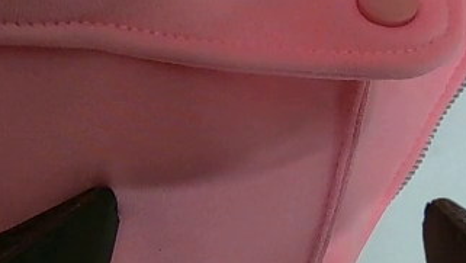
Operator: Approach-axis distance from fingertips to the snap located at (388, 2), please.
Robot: Around 1.4 inches forward.
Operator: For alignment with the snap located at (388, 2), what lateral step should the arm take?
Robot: Probably 1.2 inches right.
